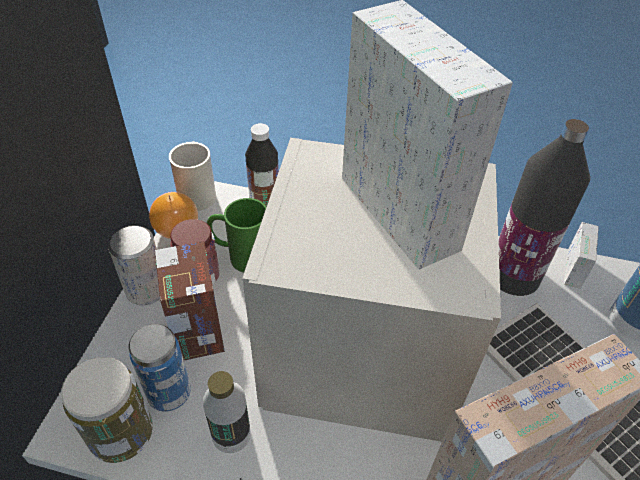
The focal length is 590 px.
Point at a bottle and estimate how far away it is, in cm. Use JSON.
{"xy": [261, 164], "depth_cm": 99.2}
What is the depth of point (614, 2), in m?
3.512
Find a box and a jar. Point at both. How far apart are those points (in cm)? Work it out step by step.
Box: at (189, 299), depth ≈ 77.4 cm
Jar: at (160, 367), depth ≈ 73.7 cm
Offset in the image plane ≈ 8.6 cm
Depth offset = 77.4 - 73.7 = 3.7 cm
Total distance = √(offset in the image plane² + depth offset²) = √(8.6² + 3.7²) = 9.4 cm
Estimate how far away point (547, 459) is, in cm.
58.2
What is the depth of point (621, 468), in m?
0.764
